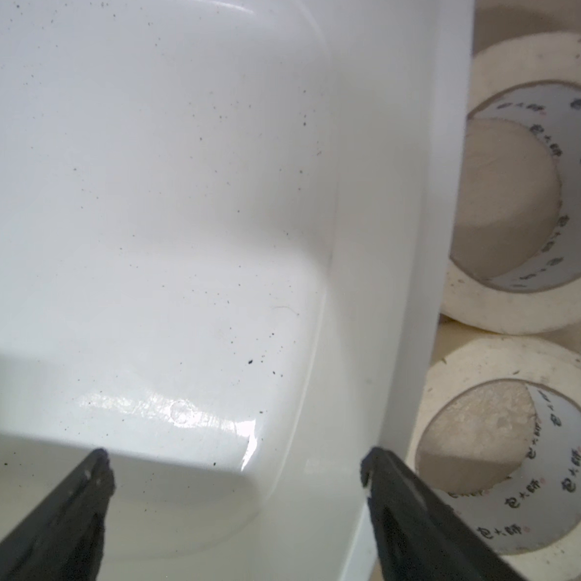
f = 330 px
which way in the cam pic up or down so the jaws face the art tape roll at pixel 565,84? up
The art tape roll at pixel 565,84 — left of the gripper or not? nope
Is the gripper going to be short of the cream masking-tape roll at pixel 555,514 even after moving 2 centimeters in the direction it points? yep
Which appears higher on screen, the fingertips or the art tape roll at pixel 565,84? the art tape roll at pixel 565,84
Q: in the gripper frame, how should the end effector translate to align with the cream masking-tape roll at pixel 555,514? right 15.2 centimeters, then down 7.7 centimeters
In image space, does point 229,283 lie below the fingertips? nope
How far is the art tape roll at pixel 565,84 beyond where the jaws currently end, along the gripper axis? about 9.2 centimeters
